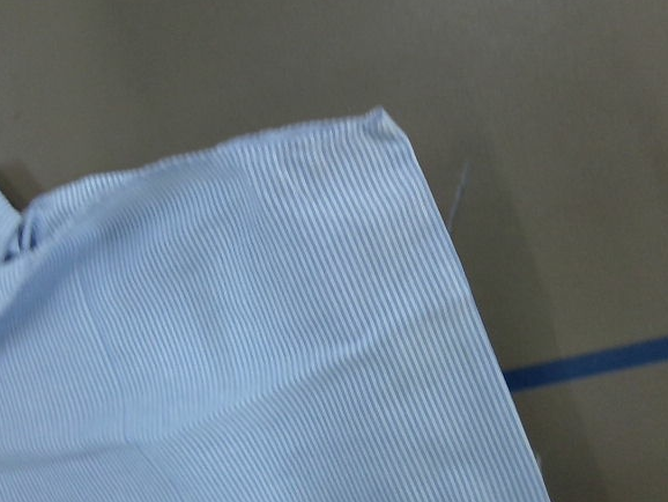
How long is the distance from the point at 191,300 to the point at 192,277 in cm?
1.1

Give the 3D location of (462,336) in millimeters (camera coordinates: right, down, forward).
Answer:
(52, 35, 216)

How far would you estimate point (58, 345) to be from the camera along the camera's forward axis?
260 mm

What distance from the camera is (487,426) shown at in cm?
21.4

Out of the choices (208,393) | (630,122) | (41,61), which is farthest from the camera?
(41,61)

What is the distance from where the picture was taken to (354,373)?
0.22 m

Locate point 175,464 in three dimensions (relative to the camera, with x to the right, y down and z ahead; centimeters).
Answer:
(-7.3, 9.8, 24.8)

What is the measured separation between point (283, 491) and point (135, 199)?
14.6 cm

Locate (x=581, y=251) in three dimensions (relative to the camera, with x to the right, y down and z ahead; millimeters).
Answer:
(98, 0, 209)

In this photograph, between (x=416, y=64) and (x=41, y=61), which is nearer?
(x=416, y=64)

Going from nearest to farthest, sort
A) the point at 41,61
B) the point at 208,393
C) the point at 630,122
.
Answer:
the point at 630,122 < the point at 208,393 < the point at 41,61

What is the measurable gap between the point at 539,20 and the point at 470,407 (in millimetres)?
157

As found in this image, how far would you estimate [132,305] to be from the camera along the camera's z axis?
0.25 m

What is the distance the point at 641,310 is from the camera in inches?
8.10

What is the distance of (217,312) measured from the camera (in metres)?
0.24

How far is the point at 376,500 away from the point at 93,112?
8.61 inches

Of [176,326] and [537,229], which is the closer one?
[537,229]

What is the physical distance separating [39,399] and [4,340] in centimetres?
3.4

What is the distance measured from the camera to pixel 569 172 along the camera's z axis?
0.21 meters

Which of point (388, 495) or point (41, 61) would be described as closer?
point (388, 495)

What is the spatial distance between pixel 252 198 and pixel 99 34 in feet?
0.37

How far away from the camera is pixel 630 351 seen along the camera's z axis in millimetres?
207

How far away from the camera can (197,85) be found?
245 millimetres
